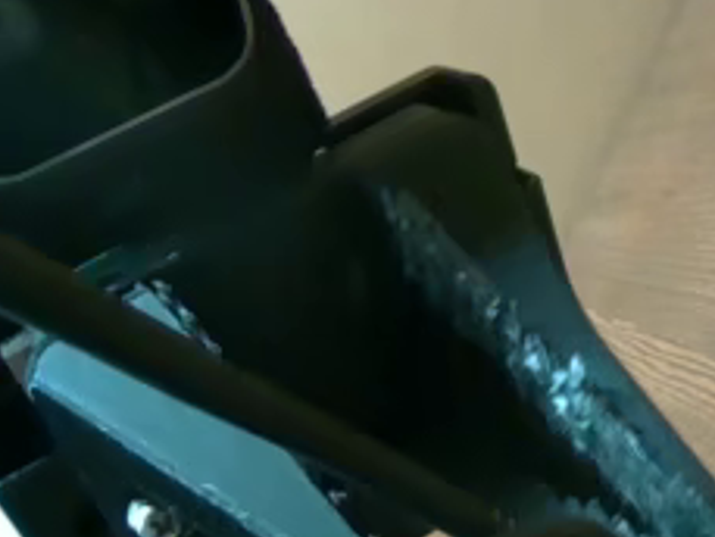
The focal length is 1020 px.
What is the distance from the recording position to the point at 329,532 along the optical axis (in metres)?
0.111

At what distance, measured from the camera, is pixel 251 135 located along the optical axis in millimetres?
146

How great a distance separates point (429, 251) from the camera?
0.140 meters

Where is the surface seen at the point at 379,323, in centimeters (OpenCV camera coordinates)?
(0.4, 0.9, 15.8)

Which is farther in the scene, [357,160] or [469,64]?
[469,64]

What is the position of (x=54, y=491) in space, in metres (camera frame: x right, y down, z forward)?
(-0.048, 0.036, 0.162)

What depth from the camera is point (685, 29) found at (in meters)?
1.014

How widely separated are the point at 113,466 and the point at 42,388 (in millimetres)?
13

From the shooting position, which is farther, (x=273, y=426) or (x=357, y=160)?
(x=357, y=160)

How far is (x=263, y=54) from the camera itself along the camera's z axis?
0.141m

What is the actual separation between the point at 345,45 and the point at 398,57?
55 mm

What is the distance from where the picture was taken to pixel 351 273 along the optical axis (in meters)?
0.153

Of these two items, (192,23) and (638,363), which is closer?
(192,23)

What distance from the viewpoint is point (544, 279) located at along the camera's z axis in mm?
129

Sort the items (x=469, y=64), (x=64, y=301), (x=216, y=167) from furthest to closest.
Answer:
(x=469, y=64) → (x=216, y=167) → (x=64, y=301)

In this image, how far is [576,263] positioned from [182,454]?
2.972 feet

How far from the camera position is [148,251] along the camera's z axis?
0.145 m

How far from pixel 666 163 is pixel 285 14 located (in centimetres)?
41.0

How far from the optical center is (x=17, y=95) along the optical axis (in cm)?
12.7

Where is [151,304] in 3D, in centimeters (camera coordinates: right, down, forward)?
(-2.7, 0.5, 13.7)

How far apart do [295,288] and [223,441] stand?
0.036m

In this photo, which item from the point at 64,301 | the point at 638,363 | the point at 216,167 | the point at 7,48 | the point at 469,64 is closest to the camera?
the point at 64,301
